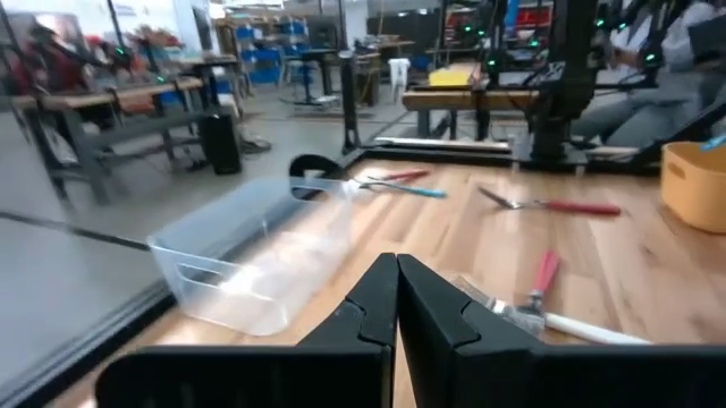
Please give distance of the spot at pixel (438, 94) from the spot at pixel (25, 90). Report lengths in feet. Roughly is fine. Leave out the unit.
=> 11
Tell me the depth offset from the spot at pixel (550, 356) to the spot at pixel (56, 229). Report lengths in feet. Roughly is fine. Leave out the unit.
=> 9
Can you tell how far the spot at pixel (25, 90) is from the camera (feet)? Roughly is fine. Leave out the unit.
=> 10
